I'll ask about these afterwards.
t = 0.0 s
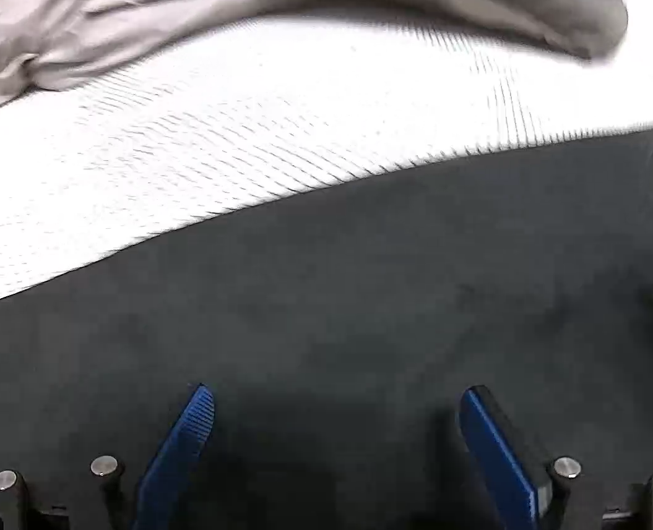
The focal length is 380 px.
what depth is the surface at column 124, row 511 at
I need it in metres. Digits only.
0.058

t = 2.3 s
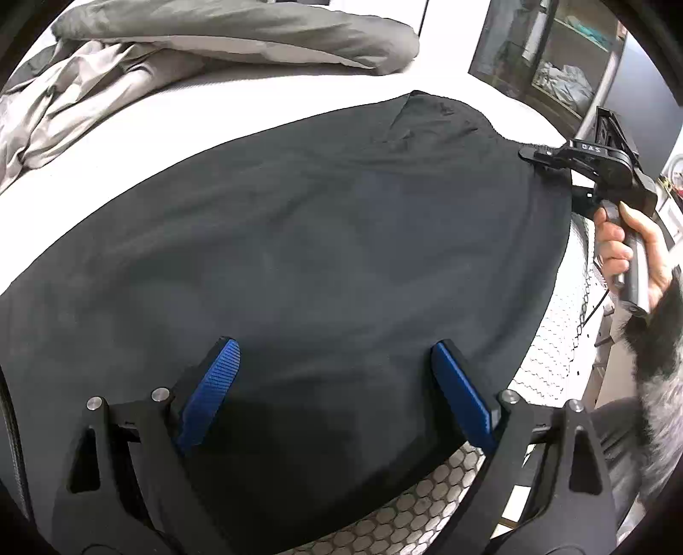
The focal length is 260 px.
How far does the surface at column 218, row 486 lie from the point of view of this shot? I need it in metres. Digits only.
0.089

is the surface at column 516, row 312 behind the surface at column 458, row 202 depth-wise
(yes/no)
no

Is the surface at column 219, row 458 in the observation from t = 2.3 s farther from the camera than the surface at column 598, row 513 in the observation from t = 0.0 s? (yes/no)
yes

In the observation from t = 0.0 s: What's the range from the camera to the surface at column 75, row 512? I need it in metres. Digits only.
0.053

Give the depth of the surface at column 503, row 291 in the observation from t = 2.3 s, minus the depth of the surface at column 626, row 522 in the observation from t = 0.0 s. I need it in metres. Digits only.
0.118

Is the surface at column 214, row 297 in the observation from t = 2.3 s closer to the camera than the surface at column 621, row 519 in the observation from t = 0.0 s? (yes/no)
no

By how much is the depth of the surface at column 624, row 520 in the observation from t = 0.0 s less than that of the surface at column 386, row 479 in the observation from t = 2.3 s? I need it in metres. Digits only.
0.050

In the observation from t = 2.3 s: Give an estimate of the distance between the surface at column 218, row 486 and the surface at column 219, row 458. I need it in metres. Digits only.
0.016

